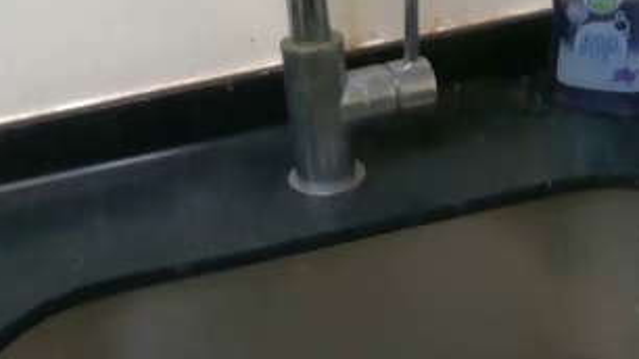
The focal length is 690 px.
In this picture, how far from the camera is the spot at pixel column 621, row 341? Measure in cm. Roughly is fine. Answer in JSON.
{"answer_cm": 45}
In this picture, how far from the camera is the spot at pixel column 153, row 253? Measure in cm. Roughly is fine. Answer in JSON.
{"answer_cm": 39}
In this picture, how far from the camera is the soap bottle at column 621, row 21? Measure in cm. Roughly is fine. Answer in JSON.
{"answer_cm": 47}
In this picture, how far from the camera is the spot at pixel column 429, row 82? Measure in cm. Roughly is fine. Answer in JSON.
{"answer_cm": 42}
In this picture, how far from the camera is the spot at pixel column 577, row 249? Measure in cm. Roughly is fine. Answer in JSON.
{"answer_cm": 44}
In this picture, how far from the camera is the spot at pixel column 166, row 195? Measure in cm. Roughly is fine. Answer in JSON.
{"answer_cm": 44}
